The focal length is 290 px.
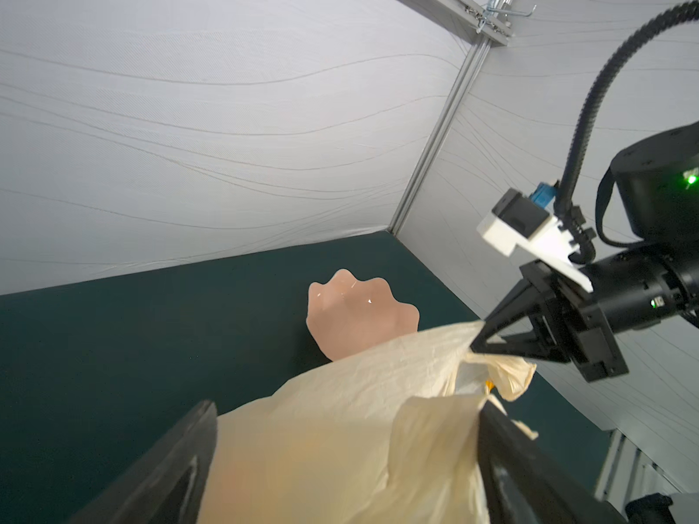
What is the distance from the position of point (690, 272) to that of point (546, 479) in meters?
0.262

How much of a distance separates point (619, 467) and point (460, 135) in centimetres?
74.7

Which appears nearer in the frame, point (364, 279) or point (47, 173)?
point (47, 173)

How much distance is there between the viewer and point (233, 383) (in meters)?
0.455

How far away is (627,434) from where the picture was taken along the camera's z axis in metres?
0.640

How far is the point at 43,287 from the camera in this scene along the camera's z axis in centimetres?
45.2

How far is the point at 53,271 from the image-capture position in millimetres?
445

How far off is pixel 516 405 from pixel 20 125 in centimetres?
87.9

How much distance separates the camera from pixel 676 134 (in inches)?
8.51

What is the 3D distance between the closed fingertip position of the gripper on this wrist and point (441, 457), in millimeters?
37

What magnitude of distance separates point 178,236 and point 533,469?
0.606m

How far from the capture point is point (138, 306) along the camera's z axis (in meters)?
0.491

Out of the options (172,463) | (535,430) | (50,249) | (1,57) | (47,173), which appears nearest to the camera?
(172,463)

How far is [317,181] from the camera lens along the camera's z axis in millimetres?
679

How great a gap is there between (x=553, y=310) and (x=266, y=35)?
0.504 m

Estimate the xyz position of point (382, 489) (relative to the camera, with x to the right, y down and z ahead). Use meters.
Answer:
(0.012, 0.078, 0.111)

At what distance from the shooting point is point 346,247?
32.39 inches

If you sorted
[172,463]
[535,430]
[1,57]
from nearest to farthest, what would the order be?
[172,463] < [1,57] < [535,430]

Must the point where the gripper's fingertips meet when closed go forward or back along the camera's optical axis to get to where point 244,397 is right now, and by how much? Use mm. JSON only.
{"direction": "forward", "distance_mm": 352}

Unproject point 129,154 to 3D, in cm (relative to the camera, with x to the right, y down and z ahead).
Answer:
(-32.1, -14.7, 41.7)

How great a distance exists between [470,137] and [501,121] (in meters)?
0.078

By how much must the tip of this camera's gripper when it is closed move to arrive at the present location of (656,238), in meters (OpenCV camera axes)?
(0.237, -0.065, 0.134)

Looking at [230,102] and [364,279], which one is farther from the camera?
[364,279]

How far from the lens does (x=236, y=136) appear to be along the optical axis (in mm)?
501

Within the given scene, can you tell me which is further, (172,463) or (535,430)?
(535,430)

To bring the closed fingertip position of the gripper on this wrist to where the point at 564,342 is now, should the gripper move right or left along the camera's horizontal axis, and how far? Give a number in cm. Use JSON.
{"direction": "right", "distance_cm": 18.9}

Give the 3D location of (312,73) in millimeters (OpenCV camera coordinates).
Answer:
(-67, -317, 518)
